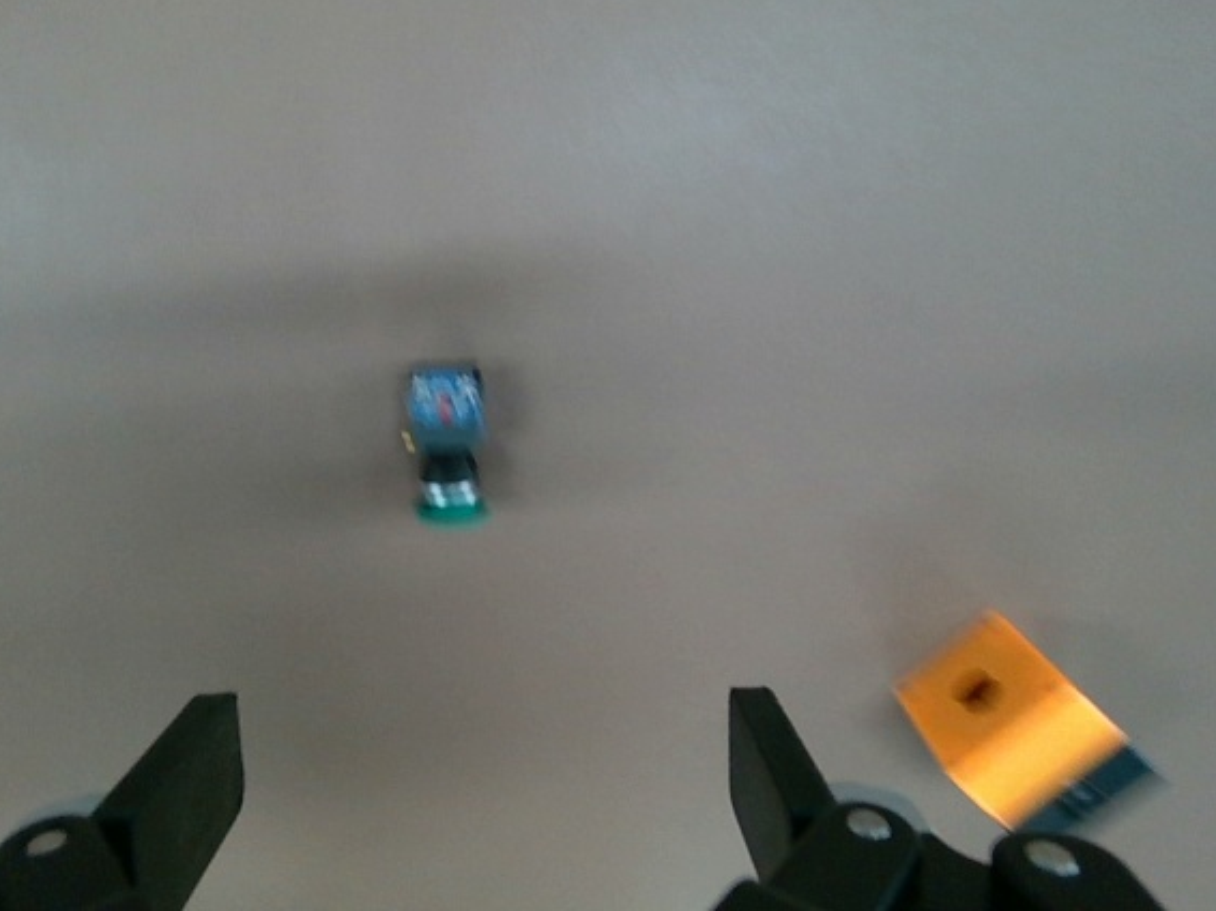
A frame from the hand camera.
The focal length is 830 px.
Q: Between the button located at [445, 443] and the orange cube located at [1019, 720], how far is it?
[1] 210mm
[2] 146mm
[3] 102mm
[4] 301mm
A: 4
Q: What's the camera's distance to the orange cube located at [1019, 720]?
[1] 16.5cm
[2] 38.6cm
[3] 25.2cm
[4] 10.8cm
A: 2
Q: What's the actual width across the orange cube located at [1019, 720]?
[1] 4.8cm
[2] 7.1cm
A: 2
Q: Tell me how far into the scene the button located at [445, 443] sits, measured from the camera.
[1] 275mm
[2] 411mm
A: 2
